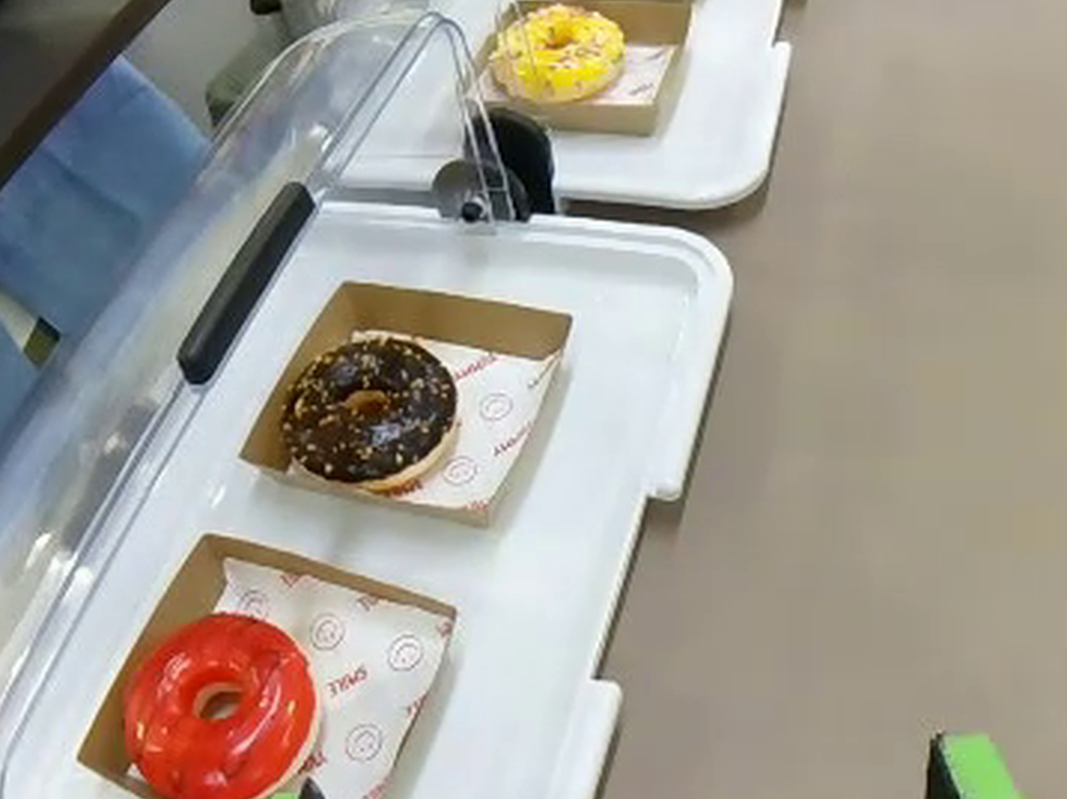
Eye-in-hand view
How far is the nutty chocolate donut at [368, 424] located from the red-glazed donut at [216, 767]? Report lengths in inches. Somewhere around 7.6 inches.
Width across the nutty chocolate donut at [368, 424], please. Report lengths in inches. The nutty chocolate donut at [368, 424]: about 3.5 inches.
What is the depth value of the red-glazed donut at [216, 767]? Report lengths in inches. Roughly 17.2 inches.
